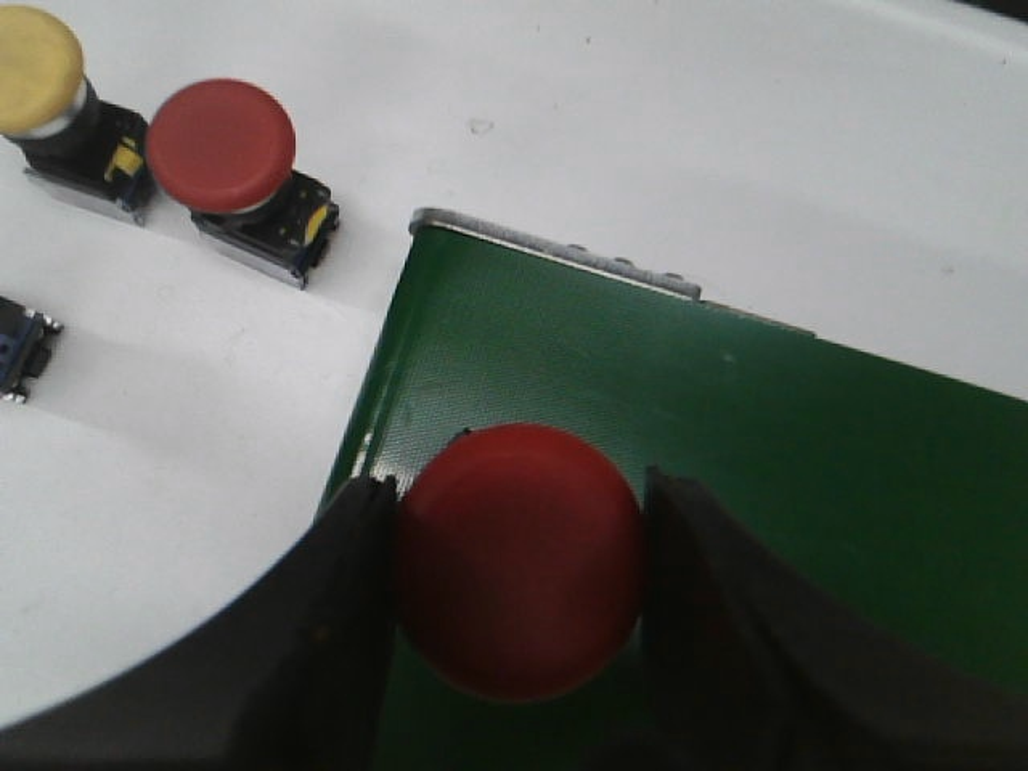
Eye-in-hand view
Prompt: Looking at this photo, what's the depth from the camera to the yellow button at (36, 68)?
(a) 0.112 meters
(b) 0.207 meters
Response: b

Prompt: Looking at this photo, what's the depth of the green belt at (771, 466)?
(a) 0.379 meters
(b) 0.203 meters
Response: b

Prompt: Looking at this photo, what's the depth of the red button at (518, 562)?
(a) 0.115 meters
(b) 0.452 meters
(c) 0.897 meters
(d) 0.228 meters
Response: a

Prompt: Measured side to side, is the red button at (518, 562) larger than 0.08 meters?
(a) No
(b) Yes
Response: a

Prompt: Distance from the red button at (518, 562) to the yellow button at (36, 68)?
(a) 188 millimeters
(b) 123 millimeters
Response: a

